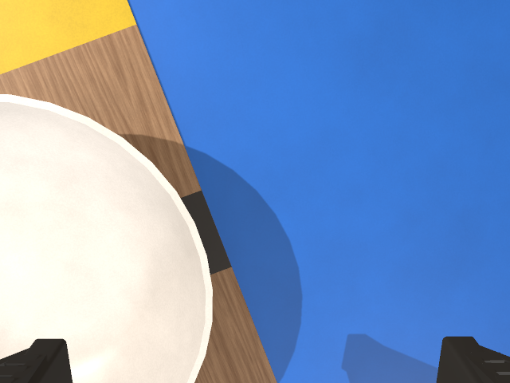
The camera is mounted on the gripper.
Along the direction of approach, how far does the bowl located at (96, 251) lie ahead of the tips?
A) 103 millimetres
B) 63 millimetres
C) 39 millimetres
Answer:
A) 103 millimetres
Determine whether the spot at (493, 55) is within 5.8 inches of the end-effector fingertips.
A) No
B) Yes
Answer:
A) No
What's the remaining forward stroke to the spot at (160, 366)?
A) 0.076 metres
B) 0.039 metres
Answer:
A) 0.076 metres
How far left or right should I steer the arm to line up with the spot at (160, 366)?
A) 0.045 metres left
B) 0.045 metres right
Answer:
A) 0.045 metres left
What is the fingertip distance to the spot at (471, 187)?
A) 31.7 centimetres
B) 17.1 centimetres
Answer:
B) 17.1 centimetres
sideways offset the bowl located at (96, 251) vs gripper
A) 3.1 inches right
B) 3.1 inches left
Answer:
B) 3.1 inches left
